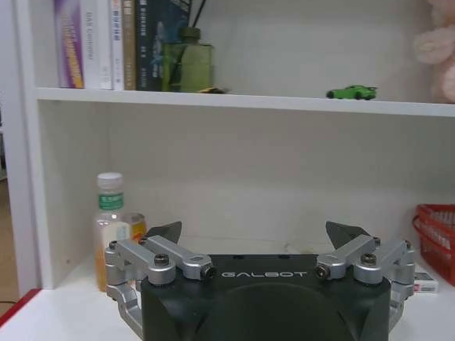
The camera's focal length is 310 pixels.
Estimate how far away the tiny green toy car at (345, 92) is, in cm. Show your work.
Real size ≈ 7.7 cm
Edge pixels: (328, 92), (376, 92)
Size in pixels = 376 - 328 = 48 px
Depth = focal length × real size / size in pixels = 310 × 7.7 / 48 = 49.7 cm
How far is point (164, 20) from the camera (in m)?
0.552
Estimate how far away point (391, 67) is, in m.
0.670
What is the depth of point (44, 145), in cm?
49.4
